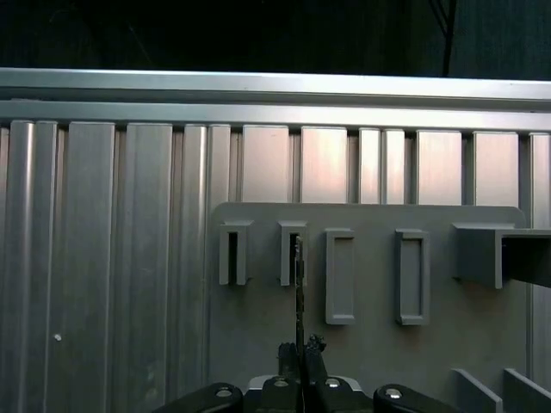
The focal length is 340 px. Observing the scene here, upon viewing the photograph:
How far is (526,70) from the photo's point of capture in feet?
3.423

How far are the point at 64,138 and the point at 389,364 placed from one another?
266 millimetres

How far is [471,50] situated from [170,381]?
122.7 centimetres

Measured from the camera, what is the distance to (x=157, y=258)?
0.745 feet

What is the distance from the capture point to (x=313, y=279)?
221mm

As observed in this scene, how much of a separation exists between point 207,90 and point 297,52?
0.906m

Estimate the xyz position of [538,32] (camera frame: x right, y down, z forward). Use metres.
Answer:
(0.825, -0.559, 1.057)

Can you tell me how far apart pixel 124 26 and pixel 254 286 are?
1115 millimetres

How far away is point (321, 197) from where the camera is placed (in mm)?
229

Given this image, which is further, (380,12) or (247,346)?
(380,12)

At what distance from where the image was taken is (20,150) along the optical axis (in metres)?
0.228

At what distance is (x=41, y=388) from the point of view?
0.737 ft

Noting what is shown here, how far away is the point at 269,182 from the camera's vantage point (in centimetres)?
22.9

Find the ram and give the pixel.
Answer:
(299, 293)

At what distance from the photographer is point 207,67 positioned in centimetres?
103.0

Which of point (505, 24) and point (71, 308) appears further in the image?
point (505, 24)

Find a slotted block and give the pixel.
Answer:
(292,253)

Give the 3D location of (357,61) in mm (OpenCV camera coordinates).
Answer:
(254, -456, 1034)

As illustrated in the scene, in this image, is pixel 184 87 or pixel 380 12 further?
pixel 380 12
